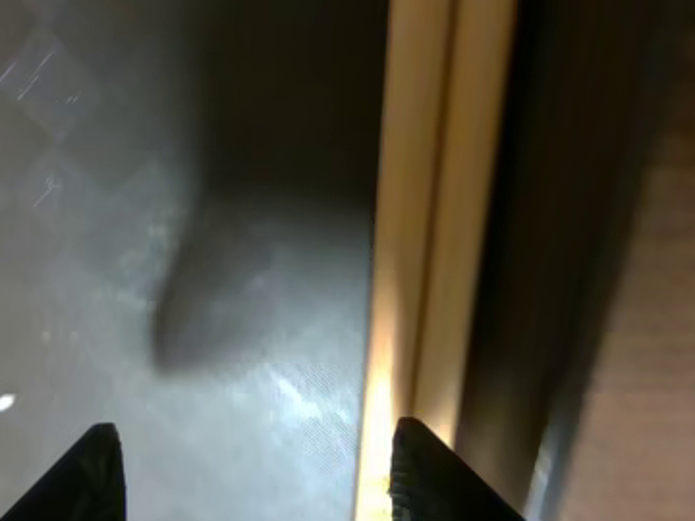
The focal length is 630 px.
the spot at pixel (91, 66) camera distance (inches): 3.4
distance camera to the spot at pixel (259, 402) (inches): 4.4
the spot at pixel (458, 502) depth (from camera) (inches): 2.8
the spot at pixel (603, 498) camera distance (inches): 4.8
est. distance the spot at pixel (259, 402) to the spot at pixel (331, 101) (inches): 2.1
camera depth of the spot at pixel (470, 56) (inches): 3.4
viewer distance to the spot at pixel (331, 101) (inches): 3.5
